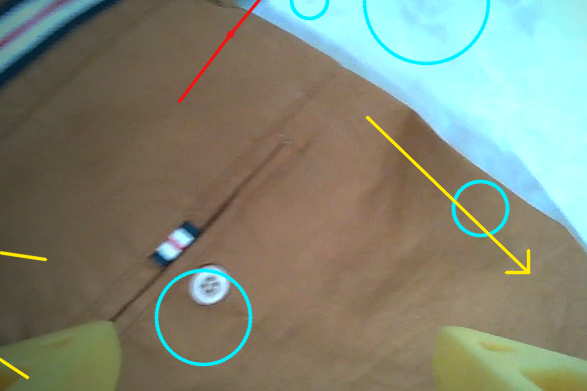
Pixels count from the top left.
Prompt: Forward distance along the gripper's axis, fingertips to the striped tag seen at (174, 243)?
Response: 2.1 inches along the approach axis.

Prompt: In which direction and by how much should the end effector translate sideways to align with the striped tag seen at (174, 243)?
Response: Something like 1.5 inches to the left.

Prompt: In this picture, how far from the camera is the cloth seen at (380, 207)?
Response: It's roughly 6.9 inches from the lens.

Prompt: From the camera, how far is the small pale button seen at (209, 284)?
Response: That's 5.9 inches.

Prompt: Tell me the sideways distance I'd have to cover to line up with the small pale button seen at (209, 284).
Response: About 1.0 inches to the left, I think.

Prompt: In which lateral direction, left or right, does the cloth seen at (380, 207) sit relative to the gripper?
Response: Right, no doubt.

